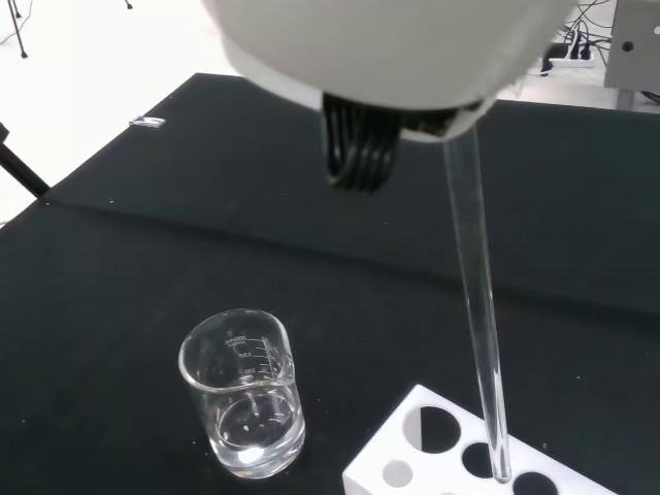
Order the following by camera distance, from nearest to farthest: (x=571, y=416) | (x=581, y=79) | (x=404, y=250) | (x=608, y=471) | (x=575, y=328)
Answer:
(x=608, y=471)
(x=571, y=416)
(x=575, y=328)
(x=404, y=250)
(x=581, y=79)

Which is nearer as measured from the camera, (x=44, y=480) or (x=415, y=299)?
(x=44, y=480)

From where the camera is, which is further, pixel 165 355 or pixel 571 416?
pixel 165 355

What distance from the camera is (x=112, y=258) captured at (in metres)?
0.626

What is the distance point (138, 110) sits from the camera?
2.473 m

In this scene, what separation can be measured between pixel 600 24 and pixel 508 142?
210.7cm

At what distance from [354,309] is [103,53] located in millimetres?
2834

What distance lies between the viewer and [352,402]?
0.466 m

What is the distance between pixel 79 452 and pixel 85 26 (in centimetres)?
326.8

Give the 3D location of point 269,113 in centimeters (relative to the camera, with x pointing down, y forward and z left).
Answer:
(-17.6, 82.5, 8.3)

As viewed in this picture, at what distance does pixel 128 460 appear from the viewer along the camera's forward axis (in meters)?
0.448

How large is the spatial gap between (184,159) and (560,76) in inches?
80.43

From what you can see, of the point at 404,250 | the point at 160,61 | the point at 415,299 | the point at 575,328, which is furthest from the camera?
the point at 160,61

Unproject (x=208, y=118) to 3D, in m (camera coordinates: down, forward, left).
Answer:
(-0.172, 0.832, 0.163)

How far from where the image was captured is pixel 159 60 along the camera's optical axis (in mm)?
2840

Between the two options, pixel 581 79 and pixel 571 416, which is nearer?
pixel 571 416

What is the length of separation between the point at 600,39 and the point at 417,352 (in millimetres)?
2340

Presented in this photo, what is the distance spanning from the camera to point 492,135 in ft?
2.391

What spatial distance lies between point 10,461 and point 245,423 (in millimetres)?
185

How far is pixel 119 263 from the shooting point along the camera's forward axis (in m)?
0.619

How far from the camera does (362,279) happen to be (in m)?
0.566

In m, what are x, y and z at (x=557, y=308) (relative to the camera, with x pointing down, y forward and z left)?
(0.049, 0.516, -0.183)

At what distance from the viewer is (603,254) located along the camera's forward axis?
1.840ft
